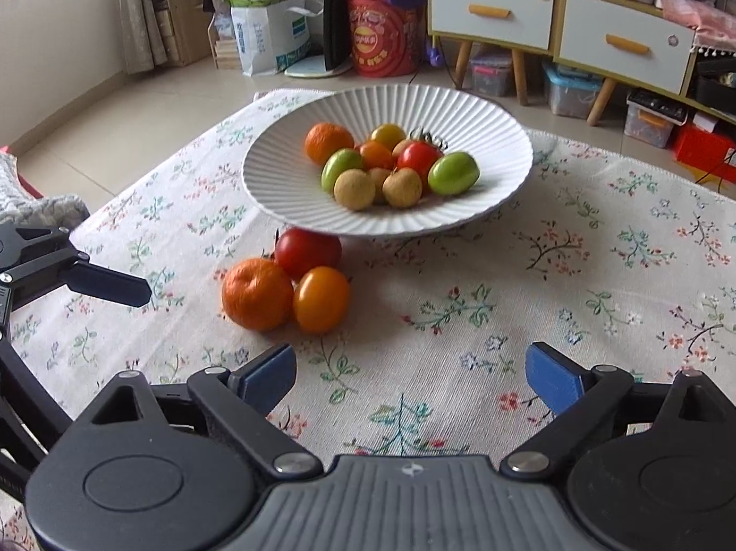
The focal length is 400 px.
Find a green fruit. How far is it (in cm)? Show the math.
Pixel: (454, 173)
Opposite edges: (429, 186), (476, 162)
Apparent span = sqrt((476 - 429)^2 + (186 - 162)^2) = 53 px
Real span ≈ 3.3 cm
Depth = focal length * real span / apparent span = 400 * 3.3 / 53 = 24.9 cm
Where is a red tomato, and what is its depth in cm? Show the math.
Pixel: (300, 250)
Opposite edges: (274, 250), (337, 263)
Apparent span = sqrt((337 - 274)^2 + (263 - 250)^2) = 64 px
Real span ≈ 3.8 cm
Depth = focal length * real span / apparent span = 400 * 3.8 / 64 = 23.8 cm
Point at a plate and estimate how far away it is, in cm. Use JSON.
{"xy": [282, 181], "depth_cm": 26.1}
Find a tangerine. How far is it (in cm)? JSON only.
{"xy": [255, 286], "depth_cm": 19.3}
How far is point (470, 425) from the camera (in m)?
0.17
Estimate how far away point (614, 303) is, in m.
0.22
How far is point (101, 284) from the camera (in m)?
0.16
